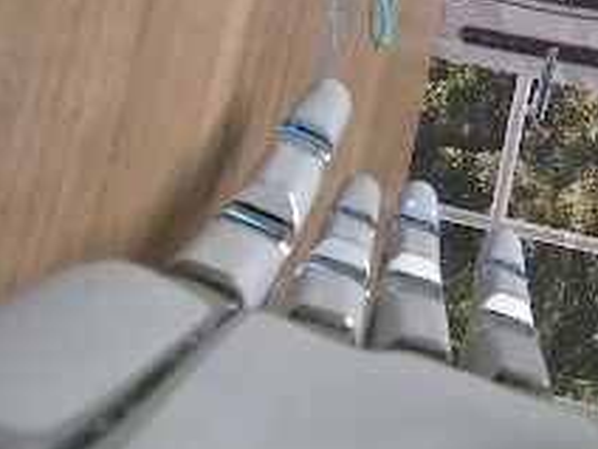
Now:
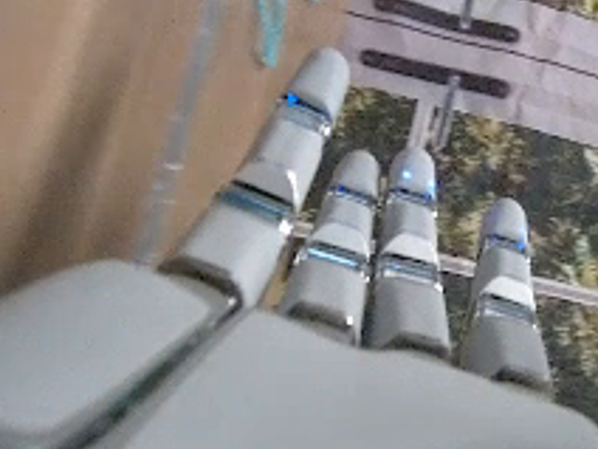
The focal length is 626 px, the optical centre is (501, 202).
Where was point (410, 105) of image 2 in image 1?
[509, 80]
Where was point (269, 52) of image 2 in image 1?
[385, 31]
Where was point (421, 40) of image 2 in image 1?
[520, 14]
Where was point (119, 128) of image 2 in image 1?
[270, 107]
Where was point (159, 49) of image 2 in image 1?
[299, 31]
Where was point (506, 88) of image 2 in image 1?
out of view
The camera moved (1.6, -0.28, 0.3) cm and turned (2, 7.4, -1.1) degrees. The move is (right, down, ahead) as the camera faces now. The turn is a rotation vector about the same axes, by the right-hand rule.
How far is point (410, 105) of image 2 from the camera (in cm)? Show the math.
Match in image 1: (509, 80)
Lens distortion: small, but non-square pixels can throw off triangulation
Estimated depth ~ 52.0 cm
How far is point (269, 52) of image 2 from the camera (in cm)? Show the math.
Match in image 1: (385, 31)
Lens distortion: small, but non-square pixels can throw off triangulation
Estimated depth ~ 32.8 cm
